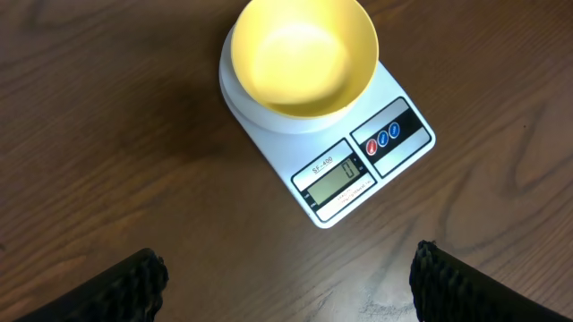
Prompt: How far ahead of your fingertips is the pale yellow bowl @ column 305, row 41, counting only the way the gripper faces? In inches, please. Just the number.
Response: 9.1

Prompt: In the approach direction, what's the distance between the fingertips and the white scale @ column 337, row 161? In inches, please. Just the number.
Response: 7.2

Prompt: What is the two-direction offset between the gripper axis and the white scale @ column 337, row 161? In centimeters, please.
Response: 4.7 right, 5.3 down

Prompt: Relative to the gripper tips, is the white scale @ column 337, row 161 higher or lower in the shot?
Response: higher

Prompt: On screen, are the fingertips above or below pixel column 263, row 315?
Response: above

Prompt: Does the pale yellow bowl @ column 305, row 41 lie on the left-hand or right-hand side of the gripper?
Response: right

